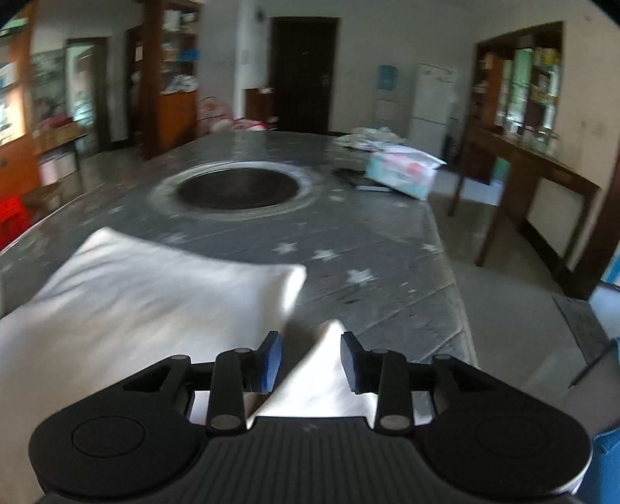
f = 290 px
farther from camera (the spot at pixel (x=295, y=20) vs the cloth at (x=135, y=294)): spot at pixel (x=295, y=20)
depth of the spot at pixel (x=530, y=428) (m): 0.040
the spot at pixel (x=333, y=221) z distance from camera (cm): 39.9
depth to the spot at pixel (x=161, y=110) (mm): 2645
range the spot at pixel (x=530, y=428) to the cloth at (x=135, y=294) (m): 0.293
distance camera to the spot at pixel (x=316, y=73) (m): 3.658
